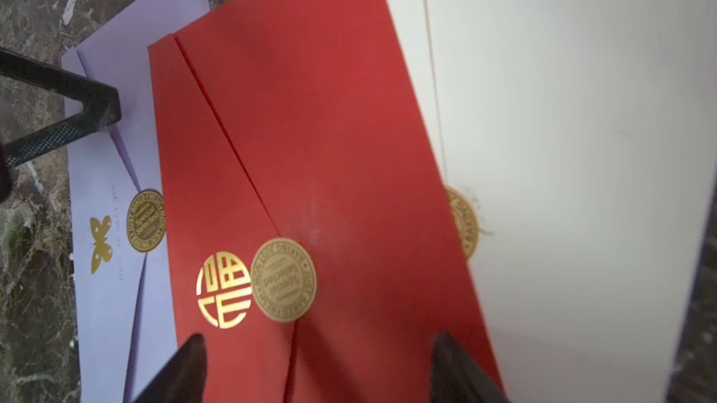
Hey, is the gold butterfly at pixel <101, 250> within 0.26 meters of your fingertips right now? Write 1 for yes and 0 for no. 1
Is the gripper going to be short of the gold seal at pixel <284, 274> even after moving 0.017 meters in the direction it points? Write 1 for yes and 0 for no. 1
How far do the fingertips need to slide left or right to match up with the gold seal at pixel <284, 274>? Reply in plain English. 0.012 meters left to line up with the gold seal at pixel <284, 274>.
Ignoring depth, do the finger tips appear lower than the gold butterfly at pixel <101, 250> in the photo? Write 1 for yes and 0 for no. 1.
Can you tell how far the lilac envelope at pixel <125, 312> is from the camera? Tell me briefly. I'd say 0.155 meters.
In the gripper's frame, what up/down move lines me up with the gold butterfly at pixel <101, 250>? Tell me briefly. It's 0.024 meters down in the gripper's frame.
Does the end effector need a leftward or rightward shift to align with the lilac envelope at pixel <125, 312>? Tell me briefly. Left, as far as I can tell.
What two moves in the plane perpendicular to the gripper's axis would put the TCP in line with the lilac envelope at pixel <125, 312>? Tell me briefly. The gripper should go 0.088 meters left and 0.039 meters down.
